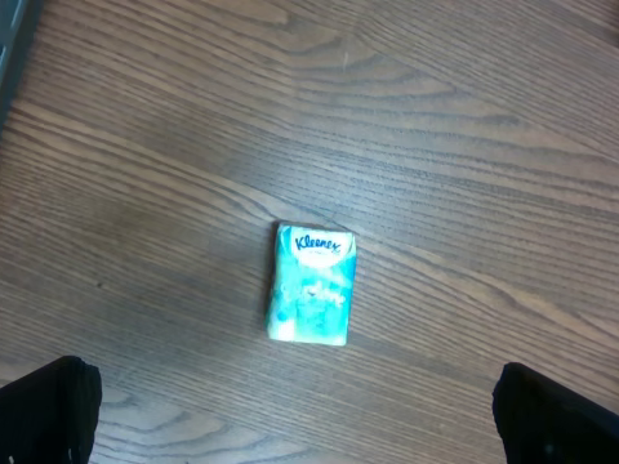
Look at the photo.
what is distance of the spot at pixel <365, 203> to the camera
30.1 cm.

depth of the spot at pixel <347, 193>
29.9 cm.

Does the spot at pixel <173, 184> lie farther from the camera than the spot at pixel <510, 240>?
No.

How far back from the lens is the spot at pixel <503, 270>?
32.2 cm.

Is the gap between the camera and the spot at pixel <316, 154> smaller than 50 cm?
Yes.

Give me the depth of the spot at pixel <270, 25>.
28.4 cm.

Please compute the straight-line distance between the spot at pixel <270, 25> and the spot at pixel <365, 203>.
13.9 cm.

